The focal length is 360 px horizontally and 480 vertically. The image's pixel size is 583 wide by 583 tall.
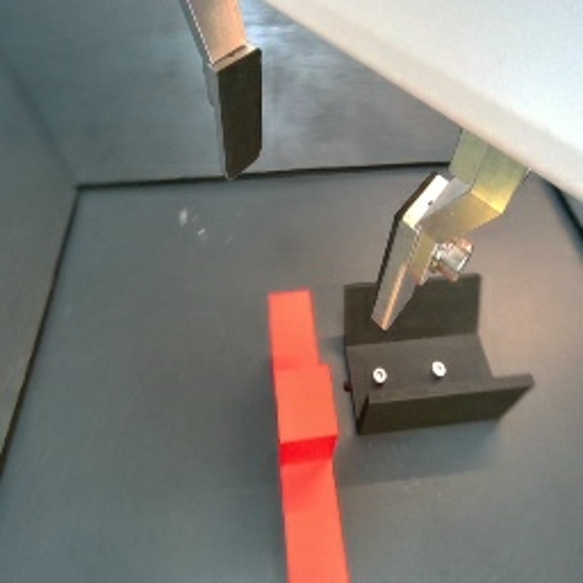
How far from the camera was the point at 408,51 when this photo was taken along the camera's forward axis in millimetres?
68

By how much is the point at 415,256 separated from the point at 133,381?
0.851 ft

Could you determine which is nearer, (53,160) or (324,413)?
(324,413)

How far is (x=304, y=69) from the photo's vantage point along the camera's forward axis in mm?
393

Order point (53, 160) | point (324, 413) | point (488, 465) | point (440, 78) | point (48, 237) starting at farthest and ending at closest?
point (53, 160) > point (48, 237) > point (488, 465) > point (324, 413) > point (440, 78)

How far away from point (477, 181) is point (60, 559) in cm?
30.1

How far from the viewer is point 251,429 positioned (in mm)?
285

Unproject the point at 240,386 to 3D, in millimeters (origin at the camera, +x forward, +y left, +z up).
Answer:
(301, 37, -58)

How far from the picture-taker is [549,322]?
327 mm

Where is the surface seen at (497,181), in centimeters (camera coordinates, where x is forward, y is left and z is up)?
(9.3, -5.6, 2.2)

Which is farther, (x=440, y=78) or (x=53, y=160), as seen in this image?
(x=53, y=160)

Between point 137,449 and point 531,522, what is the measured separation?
29.5 centimetres

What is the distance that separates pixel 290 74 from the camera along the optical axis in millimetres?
394

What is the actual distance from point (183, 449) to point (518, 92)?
0.900 feet

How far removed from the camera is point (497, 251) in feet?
1.20

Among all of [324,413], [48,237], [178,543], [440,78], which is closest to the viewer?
[440,78]

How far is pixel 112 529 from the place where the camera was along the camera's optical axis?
25.2 cm

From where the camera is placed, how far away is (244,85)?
0.417 feet

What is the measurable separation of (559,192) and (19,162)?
22.77 inches

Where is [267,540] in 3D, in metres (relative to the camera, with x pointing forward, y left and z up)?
(0.249, 0.012, -0.130)

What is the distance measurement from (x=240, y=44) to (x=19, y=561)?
0.948ft

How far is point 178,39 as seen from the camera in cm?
38.0
